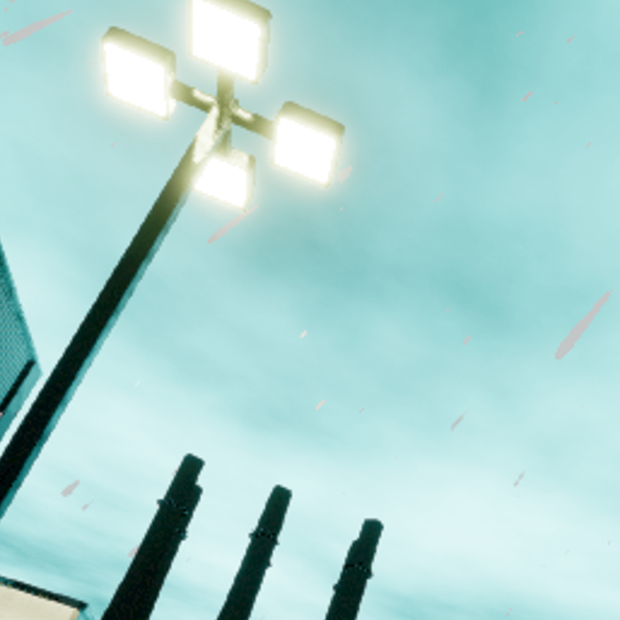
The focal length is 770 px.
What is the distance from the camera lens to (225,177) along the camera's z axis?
31.1 feet

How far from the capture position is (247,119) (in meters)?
8.76

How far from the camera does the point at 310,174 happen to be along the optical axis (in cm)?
895

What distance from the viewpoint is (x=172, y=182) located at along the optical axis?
808cm

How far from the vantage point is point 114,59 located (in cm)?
880

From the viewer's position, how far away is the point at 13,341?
2537 cm

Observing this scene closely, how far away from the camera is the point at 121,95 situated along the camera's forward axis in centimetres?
913
